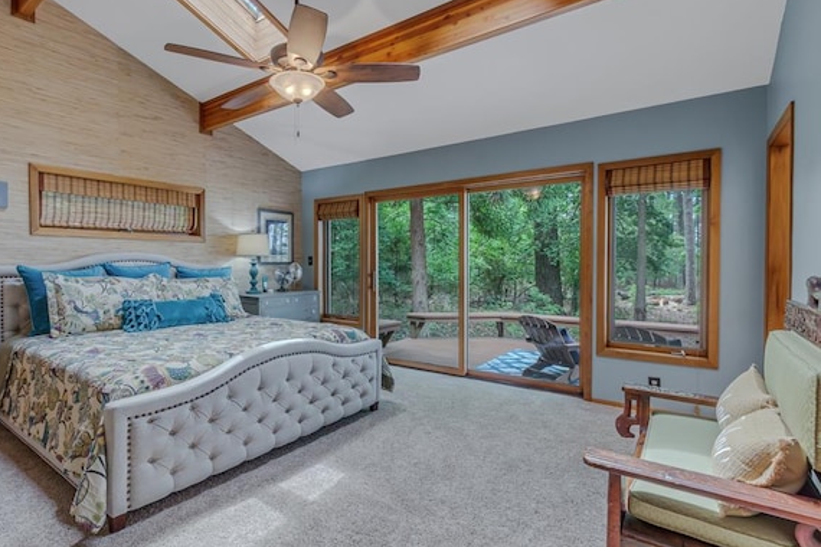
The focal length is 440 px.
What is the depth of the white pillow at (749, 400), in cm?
179.4
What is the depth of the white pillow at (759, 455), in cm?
129.7
